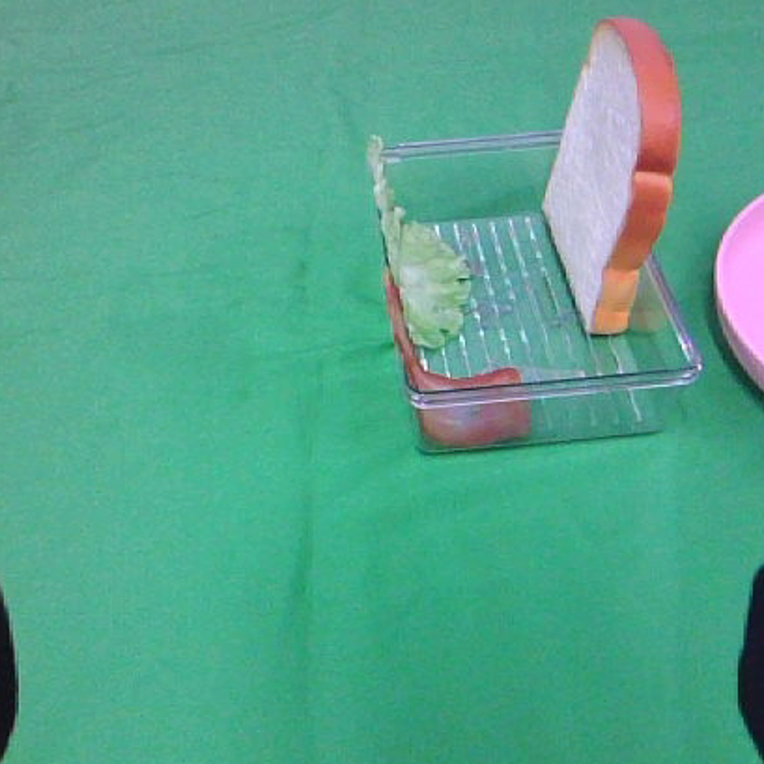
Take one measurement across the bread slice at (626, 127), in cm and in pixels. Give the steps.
True size ~ 13.8 cm
Endpoints: (577, 304), (654, 31)
Size in the image = sqrt((654 - 577)**2 + (304 - 31)**2) = 284 px
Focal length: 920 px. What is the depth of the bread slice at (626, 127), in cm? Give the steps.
Distance = focal length * true size / size in the image = 920 * 13.8 / 284 = 44.7 cm
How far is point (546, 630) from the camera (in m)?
0.383
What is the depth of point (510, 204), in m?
0.554
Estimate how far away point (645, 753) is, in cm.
35.1
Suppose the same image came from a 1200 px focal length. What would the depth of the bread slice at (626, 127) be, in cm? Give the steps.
Distance = focal length * true size / size in the image = 1200 * 13.8 / 284 = 58.3 cm
